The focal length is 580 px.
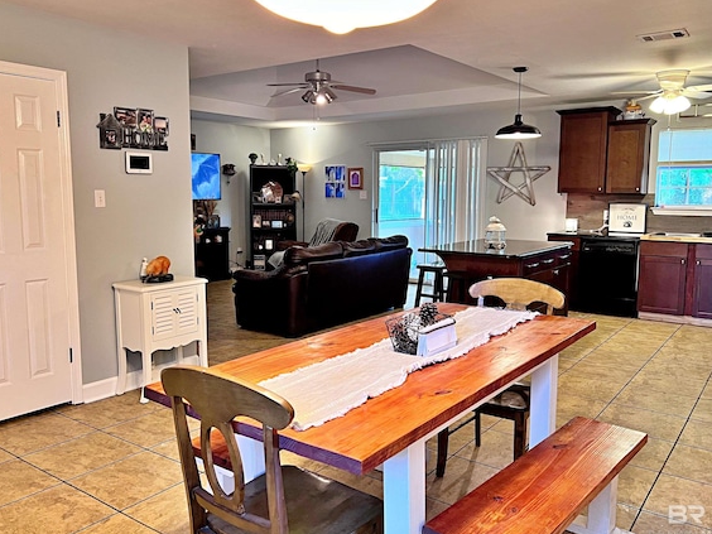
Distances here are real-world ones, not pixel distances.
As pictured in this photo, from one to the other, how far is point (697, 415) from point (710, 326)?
2.80 meters

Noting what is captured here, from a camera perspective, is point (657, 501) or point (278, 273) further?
point (278, 273)

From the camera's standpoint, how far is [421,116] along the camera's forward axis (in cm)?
810

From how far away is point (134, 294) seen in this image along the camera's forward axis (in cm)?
373

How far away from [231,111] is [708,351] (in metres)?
6.20

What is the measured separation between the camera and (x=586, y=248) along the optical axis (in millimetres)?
6465

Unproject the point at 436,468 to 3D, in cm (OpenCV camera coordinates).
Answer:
(39, 97, 283)

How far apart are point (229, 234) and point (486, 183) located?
3979 mm

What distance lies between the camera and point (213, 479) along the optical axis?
5.03 ft

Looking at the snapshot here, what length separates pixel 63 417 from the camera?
138 inches

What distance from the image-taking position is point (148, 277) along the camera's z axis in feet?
12.7

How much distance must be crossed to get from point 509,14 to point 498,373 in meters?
2.45

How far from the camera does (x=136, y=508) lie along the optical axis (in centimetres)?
250

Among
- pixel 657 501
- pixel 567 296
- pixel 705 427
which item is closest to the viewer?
pixel 657 501

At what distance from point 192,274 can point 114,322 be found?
68 centimetres

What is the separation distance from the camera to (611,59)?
15.4 ft

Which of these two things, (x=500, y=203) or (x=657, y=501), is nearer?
(x=657, y=501)

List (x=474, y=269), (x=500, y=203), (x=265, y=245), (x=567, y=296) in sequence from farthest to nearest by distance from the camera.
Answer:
(x=265, y=245)
(x=500, y=203)
(x=567, y=296)
(x=474, y=269)

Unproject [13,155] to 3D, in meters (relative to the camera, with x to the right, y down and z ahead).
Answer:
(-1.94, -0.63, 3.27)

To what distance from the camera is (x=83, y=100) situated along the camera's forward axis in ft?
11.9

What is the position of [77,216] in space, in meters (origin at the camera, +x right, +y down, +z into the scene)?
(-1.74, -0.32, 3.63)

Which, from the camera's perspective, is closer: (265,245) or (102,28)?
(102,28)

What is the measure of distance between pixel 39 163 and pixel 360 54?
3675 mm
